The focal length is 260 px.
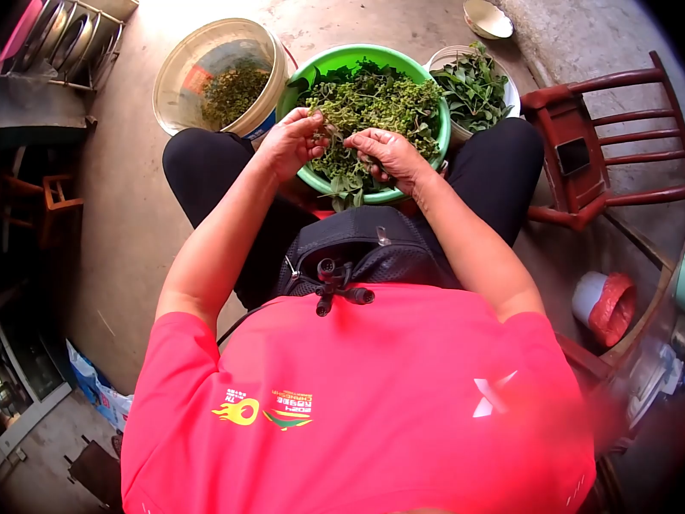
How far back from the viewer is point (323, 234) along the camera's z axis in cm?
31.2

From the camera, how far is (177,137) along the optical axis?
1.088 feet

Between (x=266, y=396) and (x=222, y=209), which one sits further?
(x=222, y=209)

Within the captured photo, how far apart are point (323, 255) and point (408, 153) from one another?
190 mm

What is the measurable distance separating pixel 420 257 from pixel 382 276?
47mm

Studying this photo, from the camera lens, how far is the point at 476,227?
0.32 meters

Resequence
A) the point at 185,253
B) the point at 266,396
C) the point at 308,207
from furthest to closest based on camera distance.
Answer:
1. the point at 308,207
2. the point at 185,253
3. the point at 266,396

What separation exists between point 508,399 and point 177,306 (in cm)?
34.5

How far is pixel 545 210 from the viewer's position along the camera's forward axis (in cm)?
60.5

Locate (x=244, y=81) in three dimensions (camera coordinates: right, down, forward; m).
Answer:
(-0.265, -0.491, 0.571)

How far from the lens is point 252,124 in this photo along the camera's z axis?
1.463ft

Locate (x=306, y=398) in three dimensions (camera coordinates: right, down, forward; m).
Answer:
(-0.024, 0.101, 0.167)

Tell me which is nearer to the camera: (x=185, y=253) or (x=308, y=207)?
(x=185, y=253)

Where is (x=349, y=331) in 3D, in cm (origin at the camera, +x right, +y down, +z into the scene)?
(0.6, 6.1, 21.2)

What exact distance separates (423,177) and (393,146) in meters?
0.06

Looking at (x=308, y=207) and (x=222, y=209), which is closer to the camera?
(x=222, y=209)

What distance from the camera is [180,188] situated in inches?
13.28

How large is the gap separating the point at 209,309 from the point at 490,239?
0.37 metres

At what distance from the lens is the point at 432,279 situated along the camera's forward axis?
280 millimetres

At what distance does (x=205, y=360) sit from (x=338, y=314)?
13.1 centimetres

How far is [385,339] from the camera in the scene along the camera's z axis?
0.20m

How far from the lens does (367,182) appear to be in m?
0.51

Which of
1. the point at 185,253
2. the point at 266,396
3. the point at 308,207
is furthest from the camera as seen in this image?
the point at 308,207
